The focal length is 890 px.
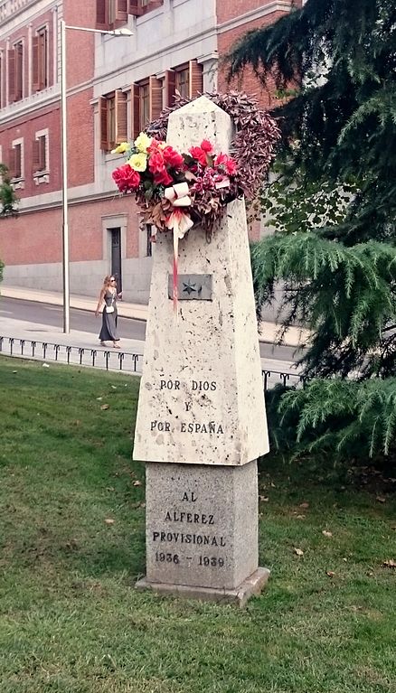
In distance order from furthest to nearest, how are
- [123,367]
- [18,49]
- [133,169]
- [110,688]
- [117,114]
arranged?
[18,49] → [117,114] → [123,367] → [133,169] → [110,688]

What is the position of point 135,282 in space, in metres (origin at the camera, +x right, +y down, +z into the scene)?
(-2.43, -2.48, 34.50)

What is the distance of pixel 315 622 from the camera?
4.61 meters

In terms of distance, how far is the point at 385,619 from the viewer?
4672mm

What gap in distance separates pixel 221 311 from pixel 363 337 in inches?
77.6

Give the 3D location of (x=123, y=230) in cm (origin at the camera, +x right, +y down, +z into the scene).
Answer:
(-291, -452, 3481)

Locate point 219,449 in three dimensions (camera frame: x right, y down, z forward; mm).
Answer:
(117, 566, 4891)

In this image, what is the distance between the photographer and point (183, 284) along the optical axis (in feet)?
16.1

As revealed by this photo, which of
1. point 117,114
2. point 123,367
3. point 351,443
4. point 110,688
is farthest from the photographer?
point 117,114

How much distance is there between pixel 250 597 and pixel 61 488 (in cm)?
248

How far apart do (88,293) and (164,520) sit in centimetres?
3324

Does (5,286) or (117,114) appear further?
(5,286)

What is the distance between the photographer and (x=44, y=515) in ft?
20.9

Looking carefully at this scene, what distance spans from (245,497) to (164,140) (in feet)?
6.91

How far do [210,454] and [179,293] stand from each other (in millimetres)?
908

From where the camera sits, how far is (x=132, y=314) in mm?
30422

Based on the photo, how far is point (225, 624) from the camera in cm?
459

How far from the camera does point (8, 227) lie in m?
43.1

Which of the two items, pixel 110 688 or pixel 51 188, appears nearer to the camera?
pixel 110 688

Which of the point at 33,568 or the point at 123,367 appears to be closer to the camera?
the point at 33,568

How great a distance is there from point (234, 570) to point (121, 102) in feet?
103

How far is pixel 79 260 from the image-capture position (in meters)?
38.1

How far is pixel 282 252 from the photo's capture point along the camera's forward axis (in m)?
6.05
